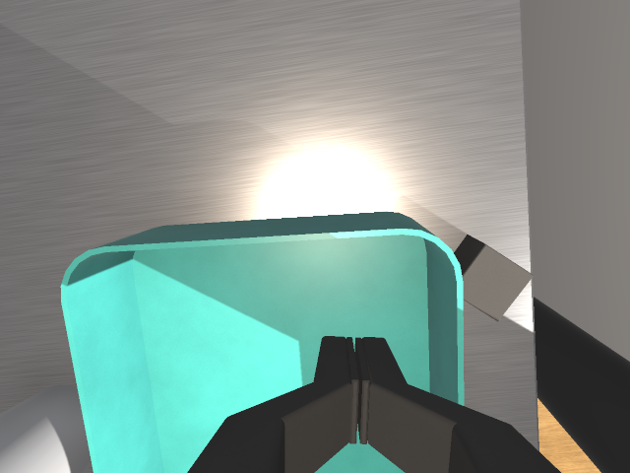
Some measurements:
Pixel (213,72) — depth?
0.260 meters
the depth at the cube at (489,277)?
0.238 meters
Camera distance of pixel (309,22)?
0.251 meters
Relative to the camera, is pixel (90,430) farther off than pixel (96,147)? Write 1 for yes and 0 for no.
0
